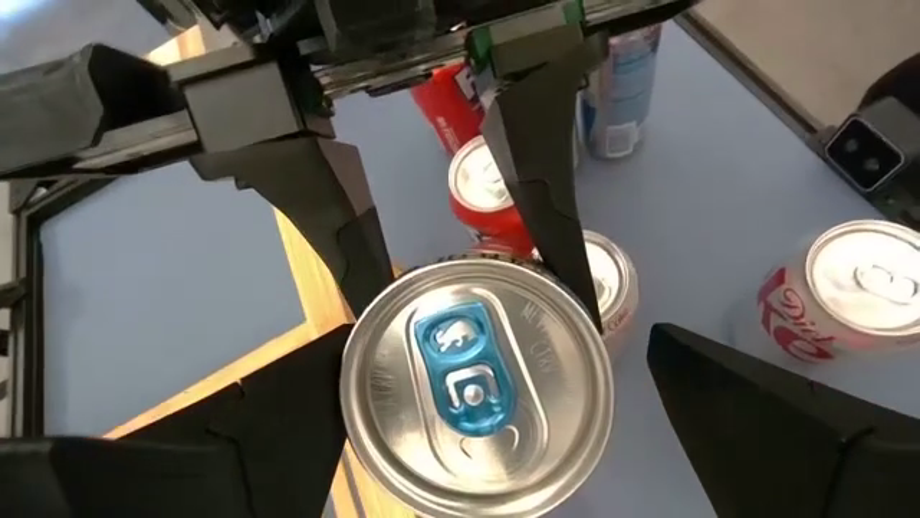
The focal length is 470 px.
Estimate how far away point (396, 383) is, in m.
0.09
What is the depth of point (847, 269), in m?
0.21
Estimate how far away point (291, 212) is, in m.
0.12
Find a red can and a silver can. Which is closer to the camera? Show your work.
Red can: pixel (446, 95), depth: about 35.4 cm
Silver can: pixel (831, 308), depth: about 20.3 cm
Comparison: 20.3 < 35.4
Closer to the camera: silver can
